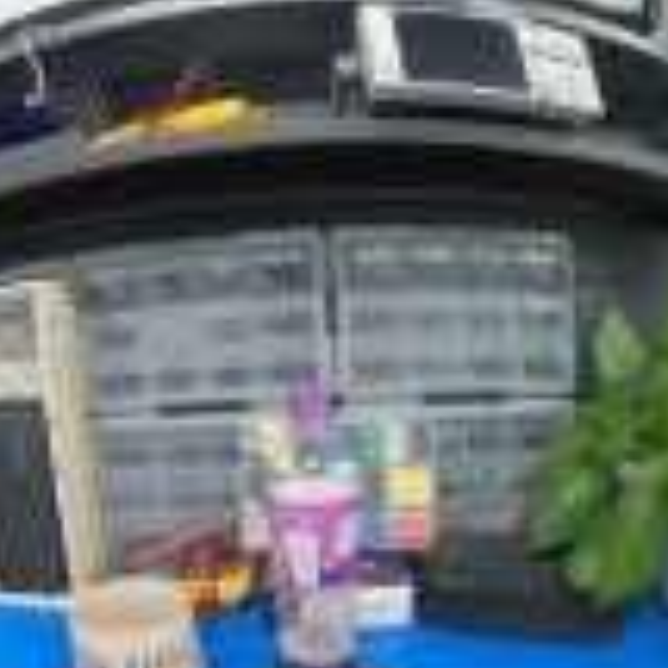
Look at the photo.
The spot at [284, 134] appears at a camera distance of 43.2 centimeters.
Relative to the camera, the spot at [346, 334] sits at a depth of 57.5 centimeters.
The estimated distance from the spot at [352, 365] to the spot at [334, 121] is 25.5 centimeters.
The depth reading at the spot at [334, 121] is 43.3 centimeters.
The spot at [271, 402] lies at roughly 57.5 centimeters from the camera.
